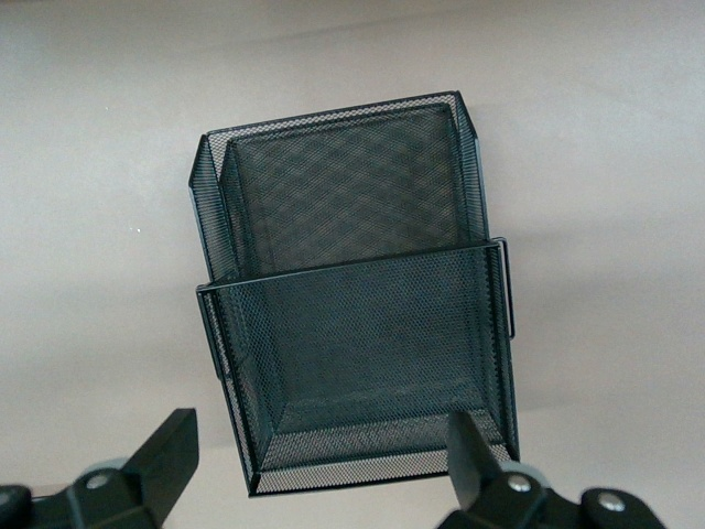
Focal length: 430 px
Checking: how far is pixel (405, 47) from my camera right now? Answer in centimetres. 44.9
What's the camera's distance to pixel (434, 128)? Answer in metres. 0.462
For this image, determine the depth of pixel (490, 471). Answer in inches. 4.5
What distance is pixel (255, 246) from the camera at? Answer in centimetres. 49.5
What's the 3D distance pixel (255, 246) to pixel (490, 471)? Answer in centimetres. 41.8
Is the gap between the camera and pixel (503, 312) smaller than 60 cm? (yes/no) Yes.
